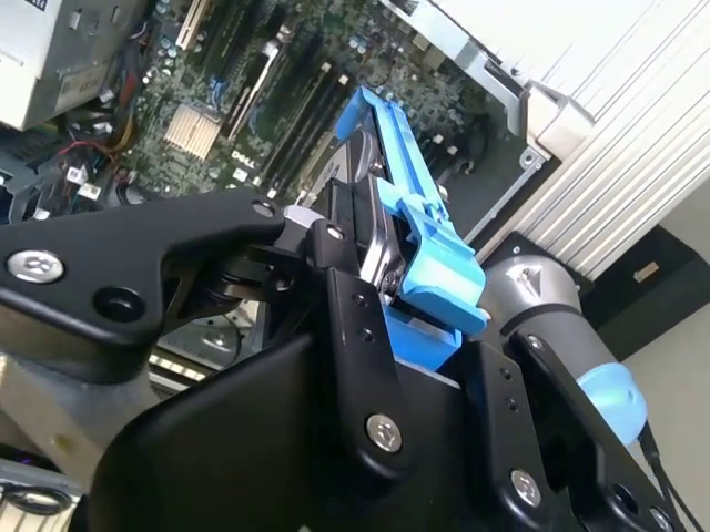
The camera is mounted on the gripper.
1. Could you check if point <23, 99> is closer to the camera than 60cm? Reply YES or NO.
YES
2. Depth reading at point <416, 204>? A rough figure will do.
approx. 15cm
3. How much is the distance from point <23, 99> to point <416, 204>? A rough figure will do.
approx. 28cm
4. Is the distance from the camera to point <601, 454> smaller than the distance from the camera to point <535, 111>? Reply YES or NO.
YES
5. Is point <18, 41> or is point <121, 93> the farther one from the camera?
point <121, 93>
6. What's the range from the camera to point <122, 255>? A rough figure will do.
approx. 7cm
